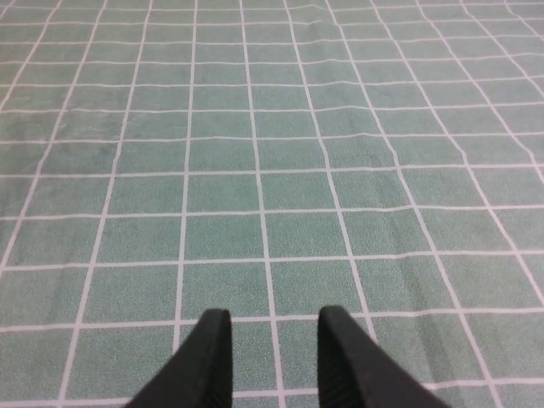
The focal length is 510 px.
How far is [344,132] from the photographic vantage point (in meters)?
0.384

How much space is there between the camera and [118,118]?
38.7 centimetres

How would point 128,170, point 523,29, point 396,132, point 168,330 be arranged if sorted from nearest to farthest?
point 168,330 < point 128,170 < point 396,132 < point 523,29

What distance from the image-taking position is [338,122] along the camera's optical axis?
39.4 cm

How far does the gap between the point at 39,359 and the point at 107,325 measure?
3.3 cm

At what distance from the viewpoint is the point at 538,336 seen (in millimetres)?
258

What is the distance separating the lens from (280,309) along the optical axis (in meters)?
0.262

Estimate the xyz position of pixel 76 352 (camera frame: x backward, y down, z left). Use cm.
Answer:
(-23.9, 7.0, 9.2)

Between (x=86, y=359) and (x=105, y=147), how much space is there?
0.555 ft

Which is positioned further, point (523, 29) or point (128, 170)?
point (523, 29)

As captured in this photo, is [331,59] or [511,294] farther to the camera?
[331,59]

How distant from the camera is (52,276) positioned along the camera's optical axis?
271 millimetres

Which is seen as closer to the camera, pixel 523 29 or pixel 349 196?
pixel 349 196

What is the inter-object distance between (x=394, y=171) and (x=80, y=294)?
21.4 cm

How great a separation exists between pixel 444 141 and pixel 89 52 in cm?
31.5

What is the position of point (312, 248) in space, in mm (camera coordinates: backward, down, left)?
(-295, 26, -23)

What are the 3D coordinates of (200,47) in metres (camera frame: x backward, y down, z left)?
(-0.479, -0.145, 0.067)

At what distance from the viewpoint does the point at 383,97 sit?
1.394ft

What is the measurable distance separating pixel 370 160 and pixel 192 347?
283mm

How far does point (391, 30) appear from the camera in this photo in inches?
20.47

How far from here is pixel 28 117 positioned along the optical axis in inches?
15.08

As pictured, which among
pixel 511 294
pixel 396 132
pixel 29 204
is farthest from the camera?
pixel 396 132
